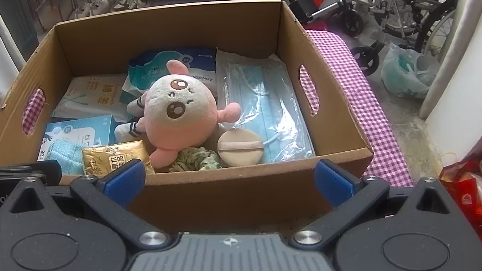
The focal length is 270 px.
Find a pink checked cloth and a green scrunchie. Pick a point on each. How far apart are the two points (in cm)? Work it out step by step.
Pink checked cloth: pixel (357, 83), depth ≈ 42.0 cm
Green scrunchie: pixel (194, 158), depth ≈ 28.3 cm
Gap across the image ≈ 27.3 cm
Depth gap = 42.0 - 28.3 = 13.7 cm
Distance = √(gap across the image² + depth gap²) = √(27.3² + 13.7²) = 30.5 cm
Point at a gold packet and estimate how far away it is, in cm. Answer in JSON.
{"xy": [115, 158], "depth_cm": 26.1}
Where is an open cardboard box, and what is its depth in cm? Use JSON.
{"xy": [172, 26], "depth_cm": 37.5}
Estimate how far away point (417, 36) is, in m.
0.939
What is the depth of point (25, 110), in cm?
26.7
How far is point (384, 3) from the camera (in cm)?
90.5
